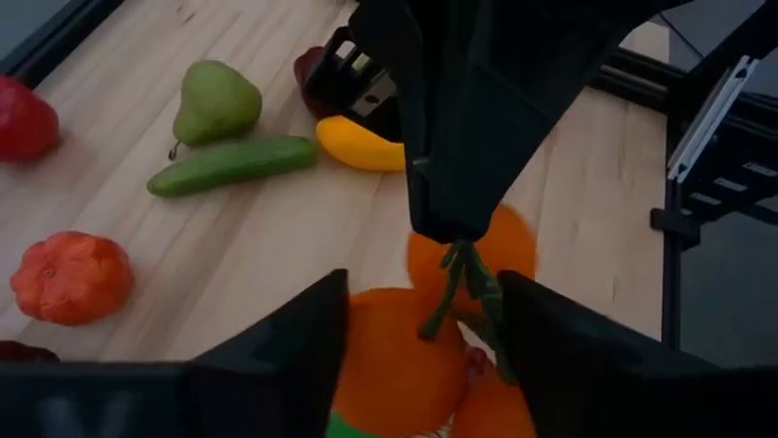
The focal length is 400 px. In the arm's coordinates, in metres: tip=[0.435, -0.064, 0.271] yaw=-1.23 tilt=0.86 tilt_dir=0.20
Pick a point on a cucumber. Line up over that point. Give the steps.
Cucumber: at (247, 159)
Spot straight below the gripper: (428, 291)
Offset right in the image ≈ -0.119 m
Offset up in the image ≈ 0.205 m
Image right, in the arm's axes = (cos(yaw), sin(yaw)) = (cos(-1.23), sin(-1.23)) = (0.334, -0.942)
Image up, in the arm's axes = (-sin(yaw), cos(yaw)) = (0.942, 0.334)
Move = offset right × image right + offset up × image up = -0.119 × (0.334, -0.942) + 0.205 × (0.942, 0.334) = (0.153, 0.181) m
Target = tip + move = (0.435, -0.064) + (0.153, 0.181) = (0.588, 0.117) m
Distance to move = √(0.153² + 0.181²) = 0.237 m
Lined up to begin with (within 0.02 m)? 0.237 ≥ 0.02, so no
